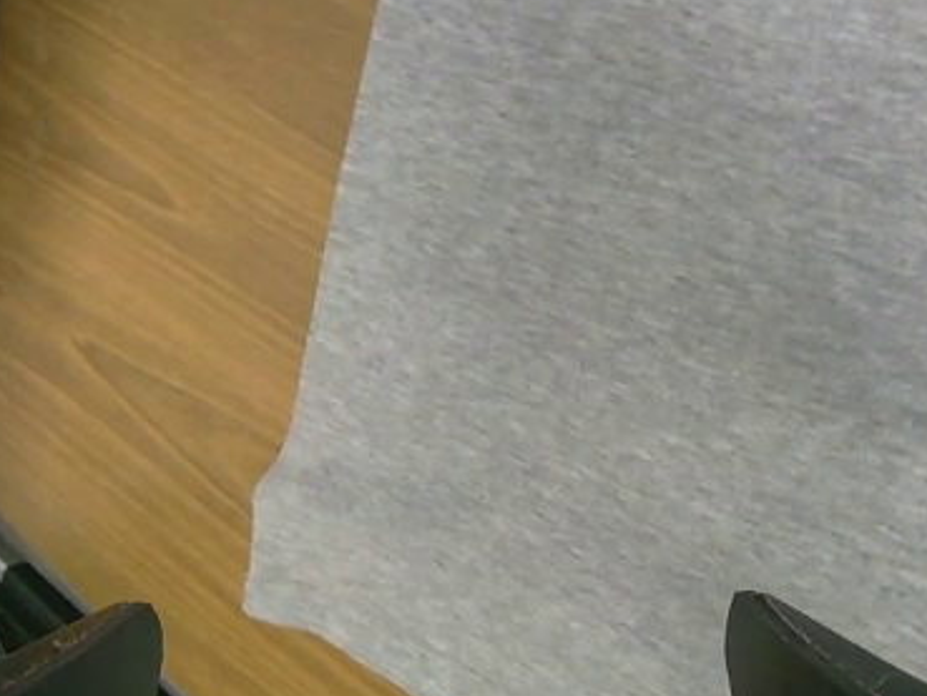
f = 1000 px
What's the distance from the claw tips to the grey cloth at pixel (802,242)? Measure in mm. 130 mm
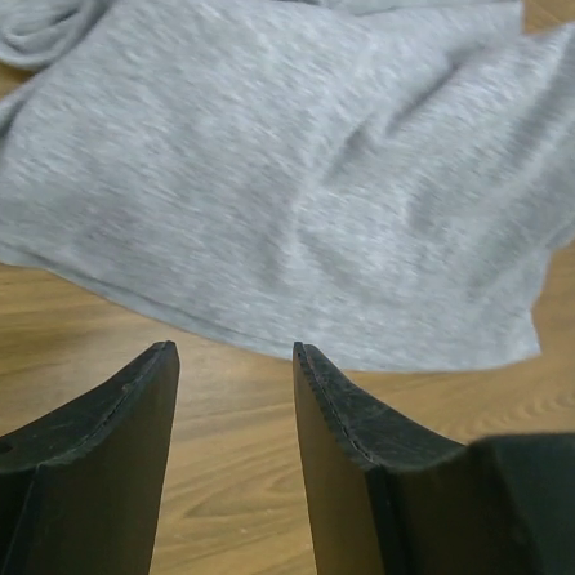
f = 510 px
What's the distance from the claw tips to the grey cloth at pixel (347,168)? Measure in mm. 106 mm
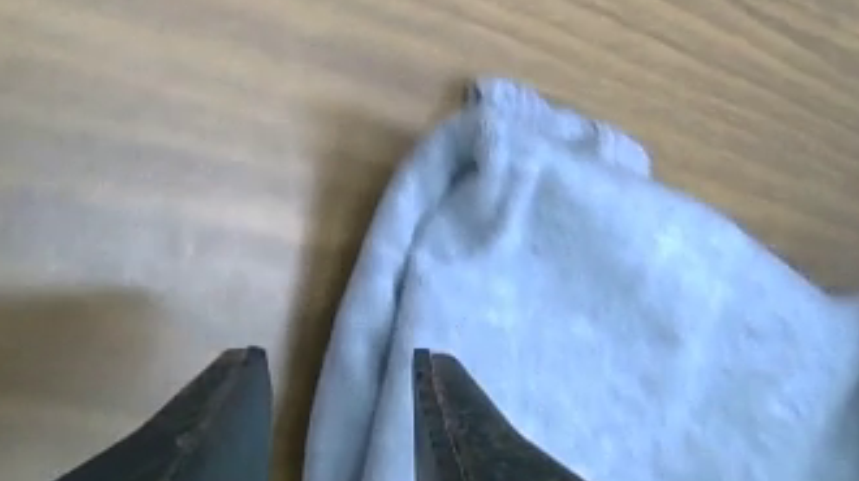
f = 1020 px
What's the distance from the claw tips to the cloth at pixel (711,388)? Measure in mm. 120 mm
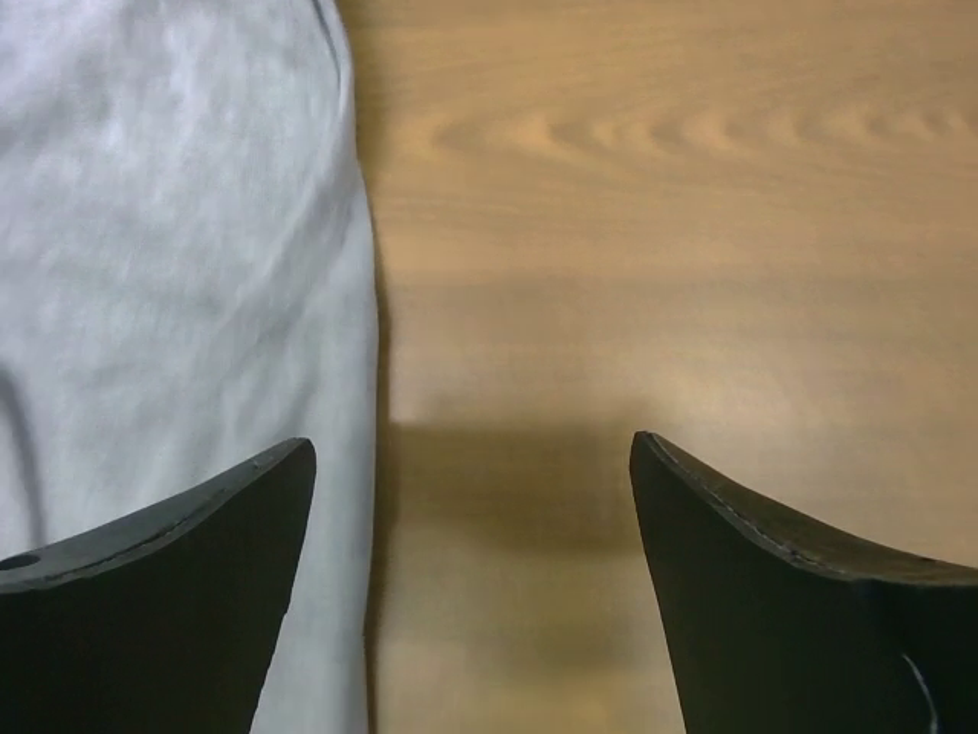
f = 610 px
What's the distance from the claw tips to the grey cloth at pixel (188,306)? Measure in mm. 111 mm
